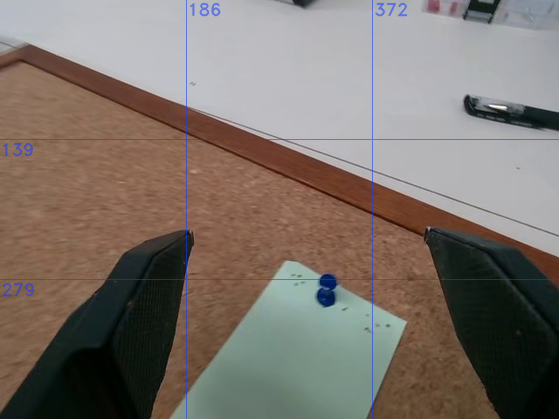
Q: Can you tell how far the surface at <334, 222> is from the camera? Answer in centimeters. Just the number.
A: 15.3
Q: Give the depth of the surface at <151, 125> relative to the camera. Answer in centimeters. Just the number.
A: 19.9
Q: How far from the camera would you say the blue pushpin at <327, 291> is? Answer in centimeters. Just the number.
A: 12.9
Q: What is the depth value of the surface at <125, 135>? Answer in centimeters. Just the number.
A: 19.3
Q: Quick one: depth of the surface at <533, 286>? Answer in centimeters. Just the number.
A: 6.4
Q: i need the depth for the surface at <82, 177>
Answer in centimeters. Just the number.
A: 17.0
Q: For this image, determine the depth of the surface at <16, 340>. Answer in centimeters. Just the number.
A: 11.8
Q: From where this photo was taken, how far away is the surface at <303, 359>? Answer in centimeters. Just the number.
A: 11.5
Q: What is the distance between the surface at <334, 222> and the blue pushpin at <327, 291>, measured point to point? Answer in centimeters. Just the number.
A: 3.5
